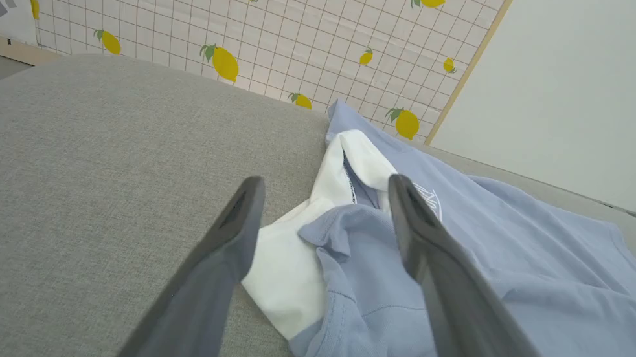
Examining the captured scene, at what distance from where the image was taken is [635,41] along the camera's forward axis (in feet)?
3.258

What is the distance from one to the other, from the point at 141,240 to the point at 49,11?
107.4 centimetres

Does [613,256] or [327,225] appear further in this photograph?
[613,256]

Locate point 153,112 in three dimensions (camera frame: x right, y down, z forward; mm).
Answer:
(-175, -71, 331)

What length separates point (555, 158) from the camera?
1.264 meters

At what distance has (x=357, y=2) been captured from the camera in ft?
2.675

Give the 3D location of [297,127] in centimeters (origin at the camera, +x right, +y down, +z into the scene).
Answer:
(-2.6, -6.7, 40.2)

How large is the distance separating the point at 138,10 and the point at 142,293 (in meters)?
0.947

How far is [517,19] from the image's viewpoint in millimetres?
973

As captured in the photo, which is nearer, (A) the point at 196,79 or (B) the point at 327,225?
(B) the point at 327,225

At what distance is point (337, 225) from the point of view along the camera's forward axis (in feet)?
0.749

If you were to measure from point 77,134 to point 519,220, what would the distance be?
0.472 metres

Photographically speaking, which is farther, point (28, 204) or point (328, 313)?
point (28, 204)

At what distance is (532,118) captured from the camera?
1167 mm

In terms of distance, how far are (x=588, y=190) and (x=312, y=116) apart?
1484 millimetres

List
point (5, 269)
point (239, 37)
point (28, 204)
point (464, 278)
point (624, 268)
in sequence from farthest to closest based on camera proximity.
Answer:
point (239, 37), point (624, 268), point (28, 204), point (5, 269), point (464, 278)

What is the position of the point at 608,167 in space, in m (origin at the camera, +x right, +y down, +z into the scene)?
(1.205, -0.044, 1.282)

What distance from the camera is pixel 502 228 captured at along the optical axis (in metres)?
0.350

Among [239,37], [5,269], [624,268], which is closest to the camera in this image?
[5,269]

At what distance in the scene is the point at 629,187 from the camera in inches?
52.52

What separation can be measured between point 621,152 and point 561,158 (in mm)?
241

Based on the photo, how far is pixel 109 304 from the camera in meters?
0.177
